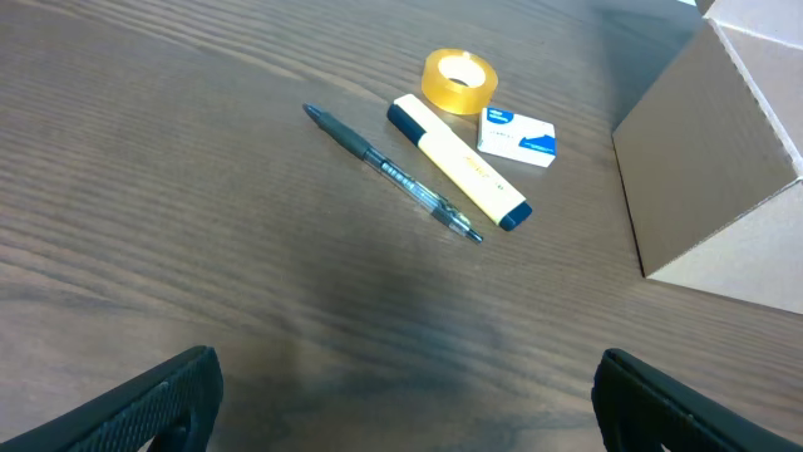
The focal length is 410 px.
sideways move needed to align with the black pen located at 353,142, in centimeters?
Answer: left: 3.2 cm
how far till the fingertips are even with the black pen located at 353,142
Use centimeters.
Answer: 18.1 cm
